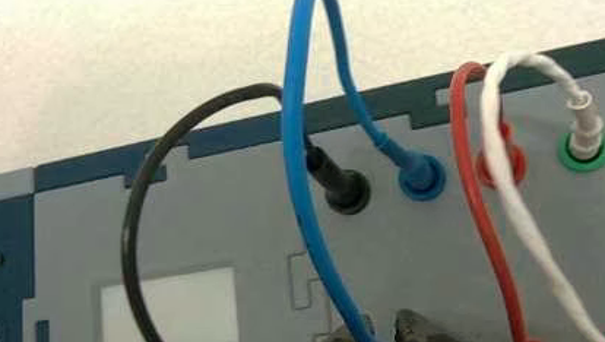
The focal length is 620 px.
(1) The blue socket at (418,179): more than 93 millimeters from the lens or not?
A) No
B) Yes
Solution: B) Yes
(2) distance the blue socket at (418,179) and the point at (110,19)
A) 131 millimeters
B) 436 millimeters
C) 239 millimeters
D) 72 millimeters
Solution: C) 239 millimeters
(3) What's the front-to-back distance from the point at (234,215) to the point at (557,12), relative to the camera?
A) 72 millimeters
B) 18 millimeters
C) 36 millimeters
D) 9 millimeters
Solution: A) 72 millimeters
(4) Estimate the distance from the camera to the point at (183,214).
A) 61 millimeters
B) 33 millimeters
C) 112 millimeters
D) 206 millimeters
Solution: D) 206 millimeters
